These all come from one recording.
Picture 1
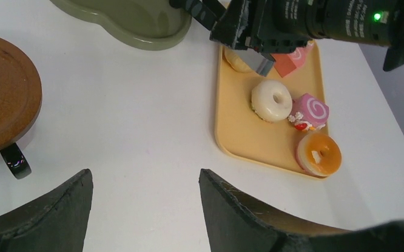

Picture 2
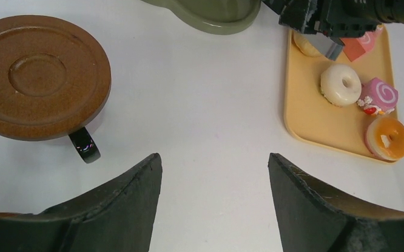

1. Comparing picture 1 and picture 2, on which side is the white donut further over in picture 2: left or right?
right
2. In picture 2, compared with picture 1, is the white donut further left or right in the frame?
right
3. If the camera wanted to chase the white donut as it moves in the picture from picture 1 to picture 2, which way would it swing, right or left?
right
